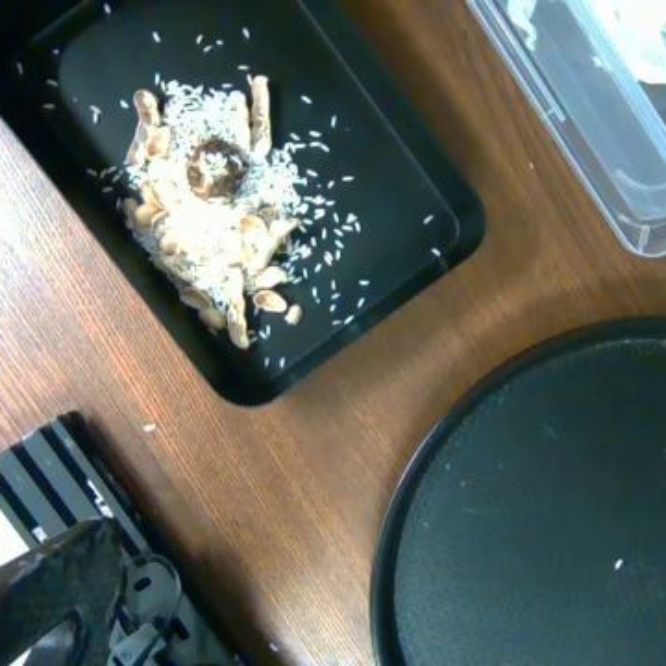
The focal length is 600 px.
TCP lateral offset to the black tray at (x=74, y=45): Left by 21.0 cm.
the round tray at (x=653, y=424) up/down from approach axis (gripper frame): Down by 15.9 cm.
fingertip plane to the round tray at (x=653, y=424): 26.5 cm.
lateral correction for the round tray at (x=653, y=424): Right.
